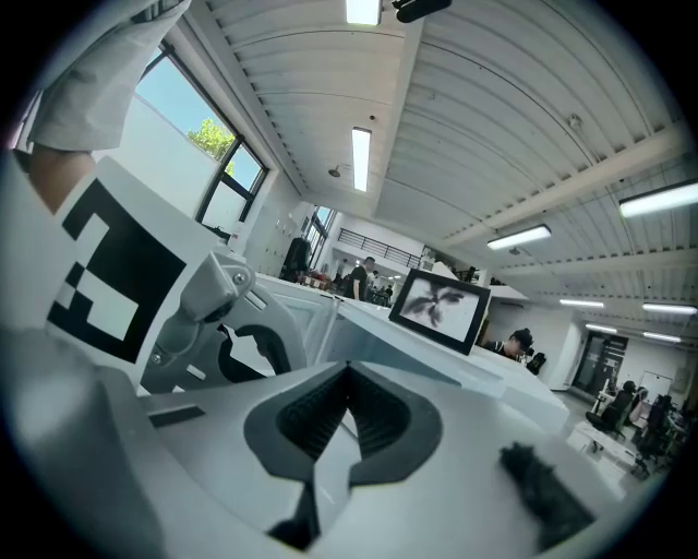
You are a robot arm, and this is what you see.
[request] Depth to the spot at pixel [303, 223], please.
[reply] It's 3.79 m away.
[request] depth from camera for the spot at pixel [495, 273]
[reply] It's 3.07 m away.
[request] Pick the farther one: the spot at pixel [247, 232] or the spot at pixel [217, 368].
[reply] It would be the spot at pixel [247, 232].
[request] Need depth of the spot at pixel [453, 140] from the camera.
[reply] Roughly 1.24 m from the viewpoint.
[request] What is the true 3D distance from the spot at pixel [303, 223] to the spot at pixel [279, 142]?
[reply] Approximately 1.88 m.
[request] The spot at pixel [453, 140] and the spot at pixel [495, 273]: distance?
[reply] Around 3.21 m, point to point.
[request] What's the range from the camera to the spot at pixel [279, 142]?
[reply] Looks like 2.13 m.
